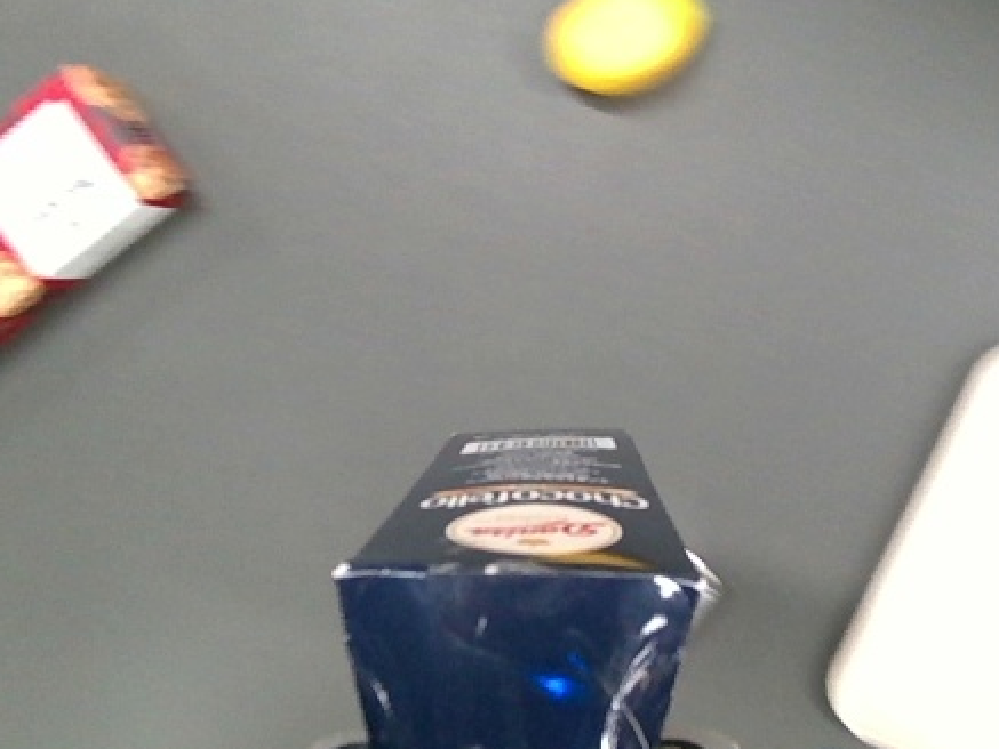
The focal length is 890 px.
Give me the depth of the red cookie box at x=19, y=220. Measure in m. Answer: 0.468
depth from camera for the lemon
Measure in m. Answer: 0.466
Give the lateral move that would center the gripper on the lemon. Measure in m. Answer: 0.028 to the right
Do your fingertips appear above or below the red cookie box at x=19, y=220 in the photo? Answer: below
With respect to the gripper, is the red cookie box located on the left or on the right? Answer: left
